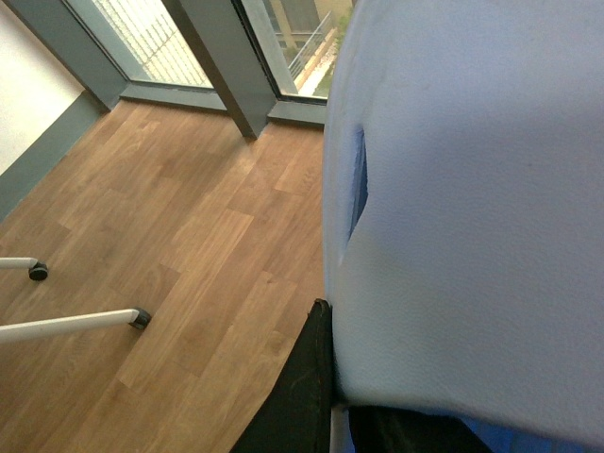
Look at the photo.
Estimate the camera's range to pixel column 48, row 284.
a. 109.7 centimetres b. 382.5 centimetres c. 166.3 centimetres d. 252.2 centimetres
a
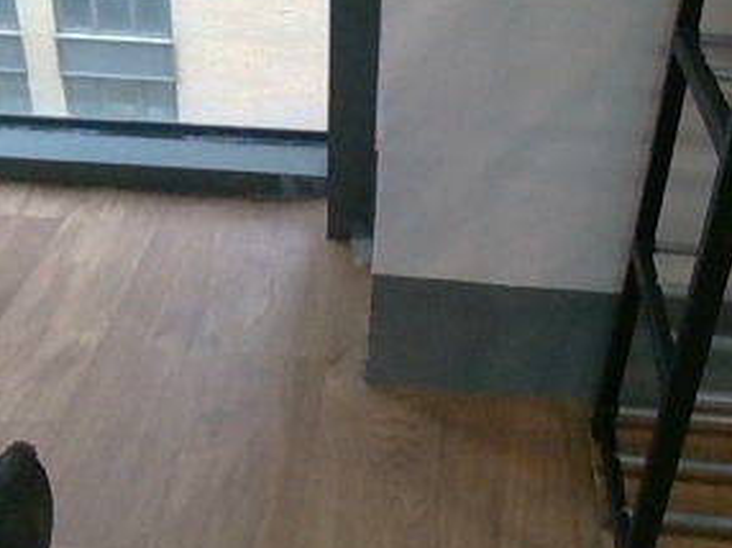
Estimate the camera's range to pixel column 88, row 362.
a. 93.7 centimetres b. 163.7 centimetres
a
